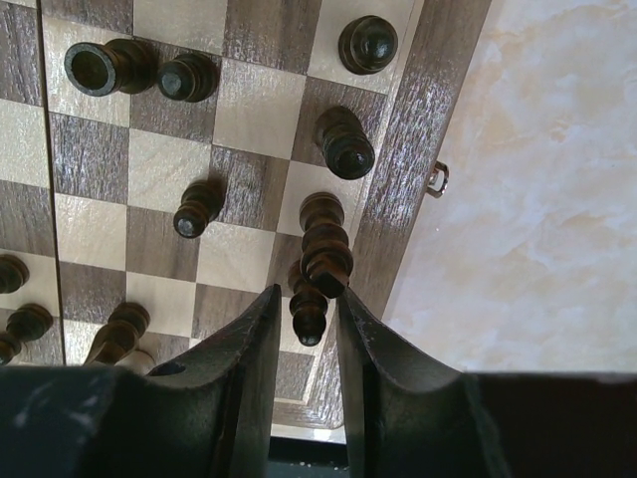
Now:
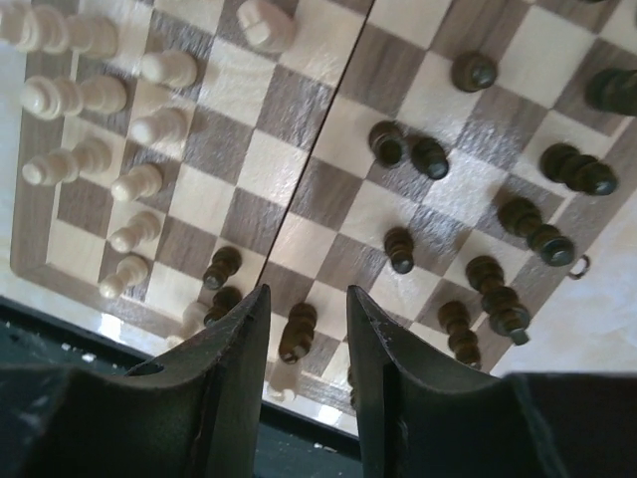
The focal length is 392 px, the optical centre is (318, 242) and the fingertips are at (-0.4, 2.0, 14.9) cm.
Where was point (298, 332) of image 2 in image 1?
[104, 341]
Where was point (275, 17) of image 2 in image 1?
out of view
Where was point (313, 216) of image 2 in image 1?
[87, 192]
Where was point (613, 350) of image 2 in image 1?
[518, 271]
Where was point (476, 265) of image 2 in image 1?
[304, 206]
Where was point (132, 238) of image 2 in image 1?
out of view
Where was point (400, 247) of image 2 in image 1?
[186, 204]
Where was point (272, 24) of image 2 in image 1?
out of view
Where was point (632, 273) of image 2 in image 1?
[513, 176]
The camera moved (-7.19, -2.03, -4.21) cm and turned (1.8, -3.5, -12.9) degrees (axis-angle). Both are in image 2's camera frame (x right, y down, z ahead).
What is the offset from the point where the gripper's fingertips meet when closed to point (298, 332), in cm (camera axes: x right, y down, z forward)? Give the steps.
Same point in image 1: (104, 341)
Lens distortion: small
With the camera's turn undone = (104, 341) rotated by (-1.8, 3.5, 12.9) degrees = (115, 304)
Parallax in x = 115 − 298 = -183 px
Pixels from centre = 115 − 318 = -203 px
Depth = (focal length × move right − pixels from centre × move ahead) / parallax = (392 × (-7.19) − (-203) × (-4.21)) / (-183) = (-2818.48 − 854.63) / (-183) = -3673.11 / (-183) = 20.1 cm
Right of the camera = (x − centre x) × depth / focal length = (298 − 318) × 20.1 / 392 = -1.0 cm
Down from the camera = (y − centre y) × depth / focal length = (332 − 242) × 20.1 / 392 = 4.6 cm
From the fingertips = (right, down, depth) − fingertips = (-1.0, 4.6, 20.1) − (-0.4, 2.0, 14.9) = (-0.6, 2.6, 5.2) cm
Between the fingers? no
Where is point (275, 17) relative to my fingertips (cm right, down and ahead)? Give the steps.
Same point in image 1: out of view, so can't triangulate
Depth ≈ 14.2 cm
Right of the camera = (x − centre x) × depth / focal length = (275 − 318) × 14.2 / 392 = -1.6 cm
Down from the camera = (y − centre y) × depth / focal length = (17 − 242) × 14.2 / 392 = -8.2 cm
From the fingertips = (right, down, depth) − fingertips = (-1.6, -8.2, 14.2) − (-0.4, 2.0, 14.9) = (-1.2, -10.2, -0.7) cm
Between the fingers? no
